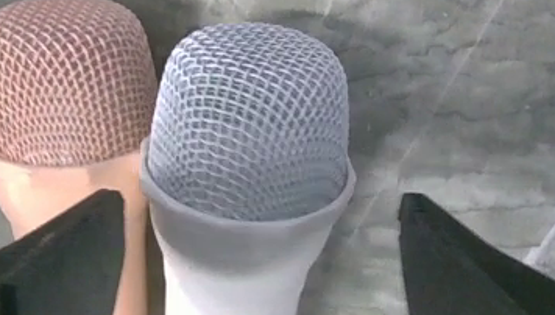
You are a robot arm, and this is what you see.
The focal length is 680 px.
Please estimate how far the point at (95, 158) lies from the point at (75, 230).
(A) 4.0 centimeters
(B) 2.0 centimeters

(A)

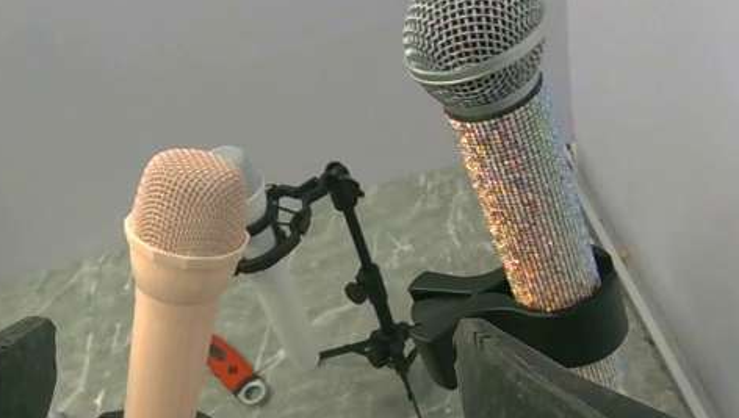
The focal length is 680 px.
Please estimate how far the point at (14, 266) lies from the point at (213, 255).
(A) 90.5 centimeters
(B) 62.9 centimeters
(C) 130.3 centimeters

(A)

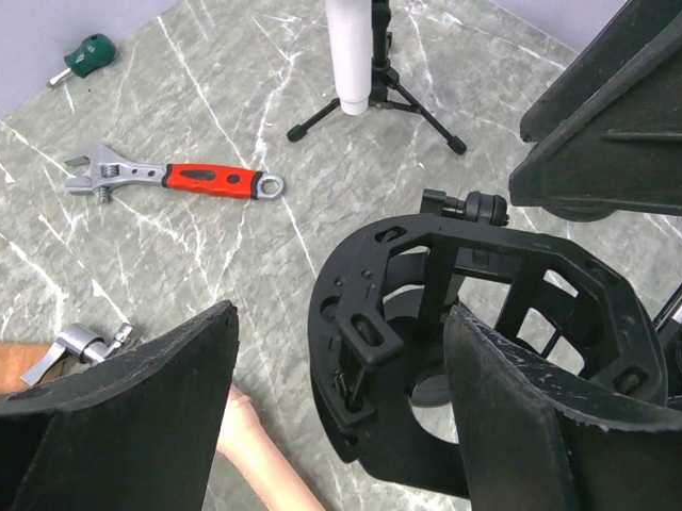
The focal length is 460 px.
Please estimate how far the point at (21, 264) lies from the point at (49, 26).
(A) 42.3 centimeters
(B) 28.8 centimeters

(B)

